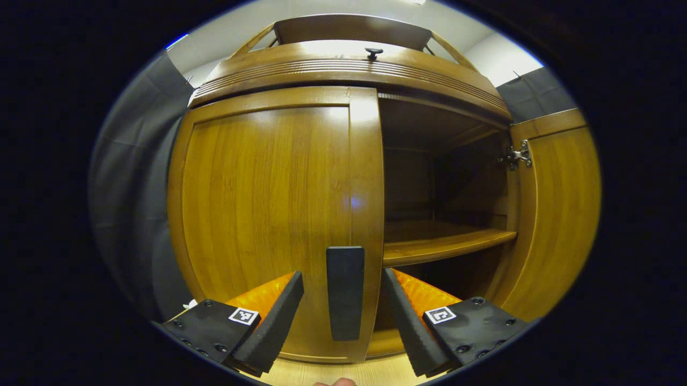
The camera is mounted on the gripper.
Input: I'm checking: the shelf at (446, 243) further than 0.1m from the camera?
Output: Yes
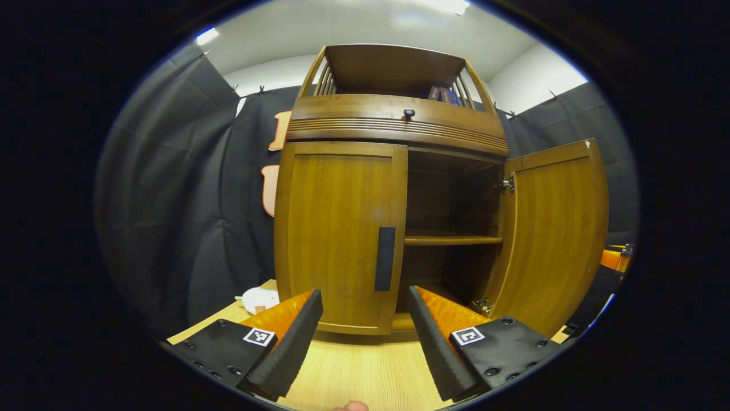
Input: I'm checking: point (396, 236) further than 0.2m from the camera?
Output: Yes
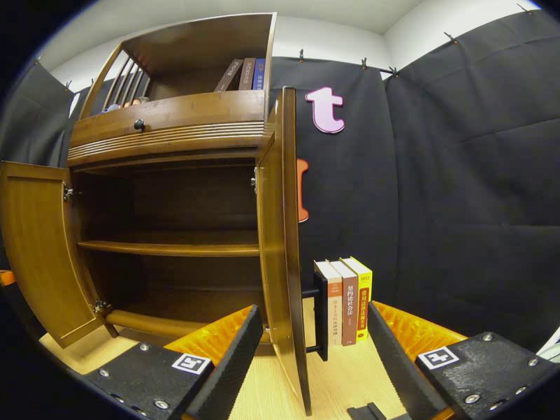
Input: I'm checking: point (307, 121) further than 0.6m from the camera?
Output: Yes
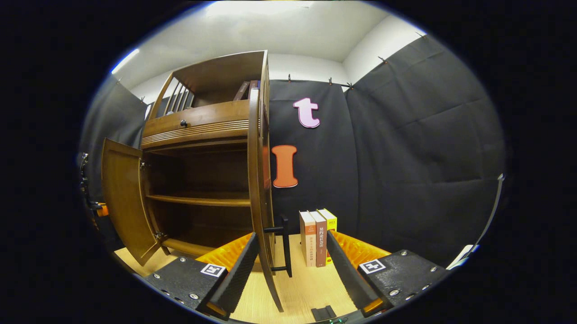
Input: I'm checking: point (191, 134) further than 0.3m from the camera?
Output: Yes
